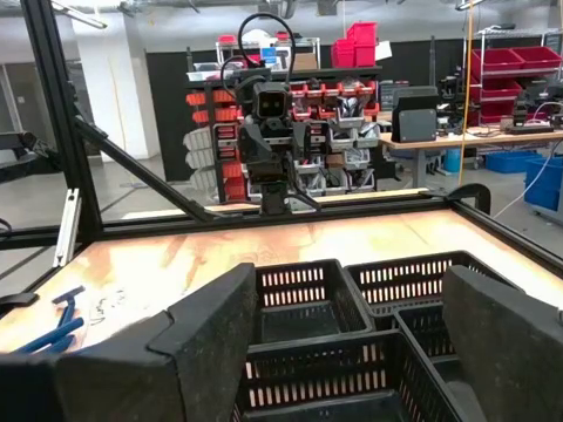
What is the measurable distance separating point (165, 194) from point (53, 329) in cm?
33.6

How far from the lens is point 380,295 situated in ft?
1.472

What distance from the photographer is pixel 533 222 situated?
114.40 inches

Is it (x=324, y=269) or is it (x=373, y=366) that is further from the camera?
(x=324, y=269)

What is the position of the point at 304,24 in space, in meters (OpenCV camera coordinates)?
(0.282, -2.248, 4.562)

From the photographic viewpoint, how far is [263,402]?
0.993 feet

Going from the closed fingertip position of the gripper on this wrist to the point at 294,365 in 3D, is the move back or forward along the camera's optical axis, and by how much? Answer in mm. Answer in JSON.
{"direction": "forward", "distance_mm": 192}

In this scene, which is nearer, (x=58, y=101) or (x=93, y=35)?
(x=58, y=101)

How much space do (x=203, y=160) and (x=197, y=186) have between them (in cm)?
24.1

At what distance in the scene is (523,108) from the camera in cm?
259.3

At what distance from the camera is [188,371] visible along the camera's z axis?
0.063 m

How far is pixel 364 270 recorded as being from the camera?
446mm

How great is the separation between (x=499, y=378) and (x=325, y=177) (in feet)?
7.732

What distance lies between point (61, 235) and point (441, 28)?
16.523ft

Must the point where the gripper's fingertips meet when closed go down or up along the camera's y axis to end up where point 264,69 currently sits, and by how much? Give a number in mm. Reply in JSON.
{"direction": "up", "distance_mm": 253}

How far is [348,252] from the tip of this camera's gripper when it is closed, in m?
0.510

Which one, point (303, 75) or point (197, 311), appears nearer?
point (197, 311)

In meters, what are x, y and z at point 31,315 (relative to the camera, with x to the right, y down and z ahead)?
(-0.321, 0.135, 0.512)

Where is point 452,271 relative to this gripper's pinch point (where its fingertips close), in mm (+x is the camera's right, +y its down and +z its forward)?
(25, -3, -12)

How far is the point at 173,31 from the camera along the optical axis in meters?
4.671

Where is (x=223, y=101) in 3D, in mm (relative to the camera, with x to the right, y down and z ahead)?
(-398, -764, 2694)

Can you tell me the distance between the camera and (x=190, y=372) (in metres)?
0.064

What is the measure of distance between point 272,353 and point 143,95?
5.236 metres

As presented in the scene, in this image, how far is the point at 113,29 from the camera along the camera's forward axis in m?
4.786

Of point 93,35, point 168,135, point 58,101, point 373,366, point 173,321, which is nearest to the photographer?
point 173,321

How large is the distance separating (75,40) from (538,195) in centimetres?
539.9

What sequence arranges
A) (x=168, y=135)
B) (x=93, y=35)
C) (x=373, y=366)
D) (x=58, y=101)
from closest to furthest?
(x=373, y=366), (x=58, y=101), (x=168, y=135), (x=93, y=35)
